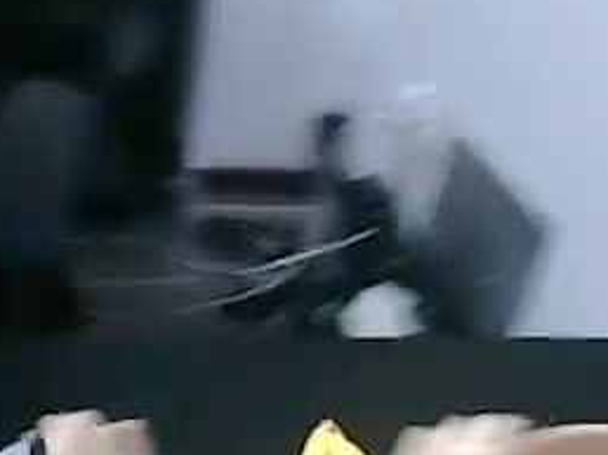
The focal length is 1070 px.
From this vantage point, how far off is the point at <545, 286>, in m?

1.199 m

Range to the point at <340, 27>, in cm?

163.0 cm

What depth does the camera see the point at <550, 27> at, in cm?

117.9 cm

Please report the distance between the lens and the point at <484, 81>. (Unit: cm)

130.3 cm

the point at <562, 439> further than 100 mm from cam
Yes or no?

Yes

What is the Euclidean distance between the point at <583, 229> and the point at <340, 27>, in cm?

61.8 cm

